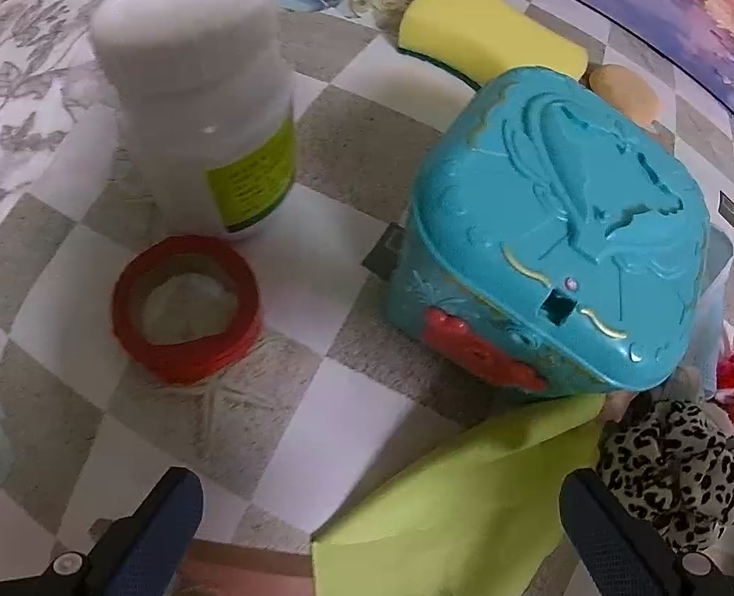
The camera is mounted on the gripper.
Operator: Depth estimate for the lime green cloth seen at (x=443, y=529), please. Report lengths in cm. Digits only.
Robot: 14.0
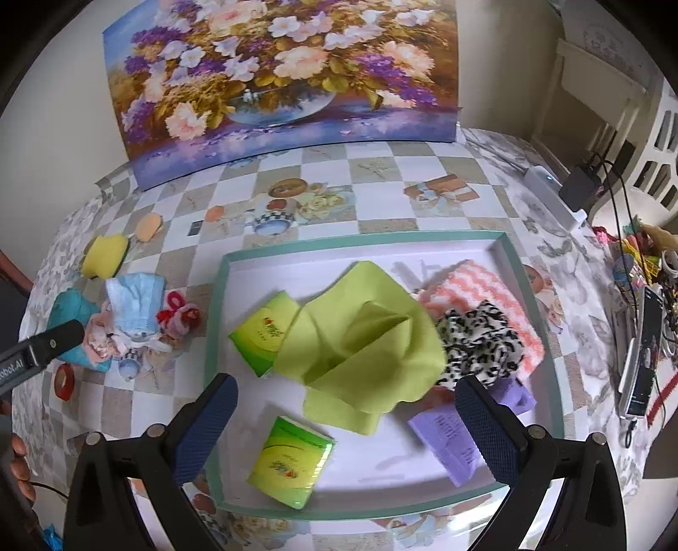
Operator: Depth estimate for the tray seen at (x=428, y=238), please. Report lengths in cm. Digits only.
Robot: 23.8
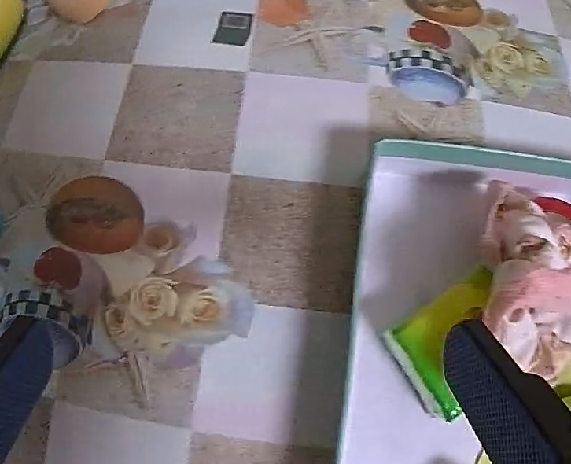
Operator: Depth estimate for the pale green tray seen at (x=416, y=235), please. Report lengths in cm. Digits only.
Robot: 22.3
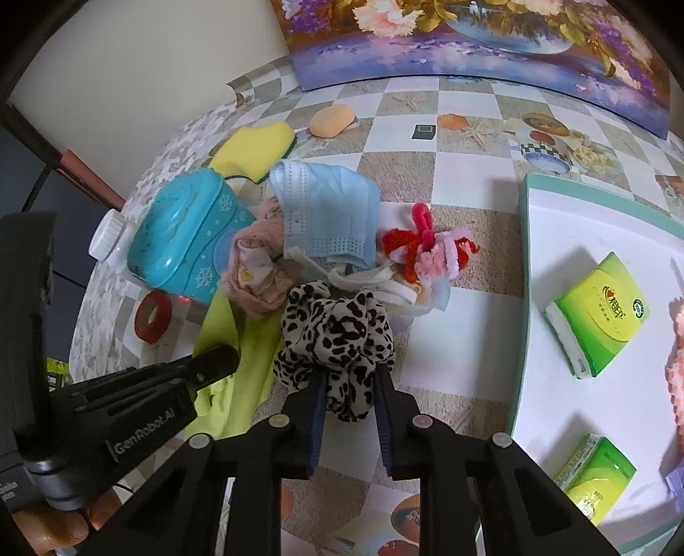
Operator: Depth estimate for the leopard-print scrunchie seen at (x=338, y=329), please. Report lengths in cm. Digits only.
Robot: 11.3
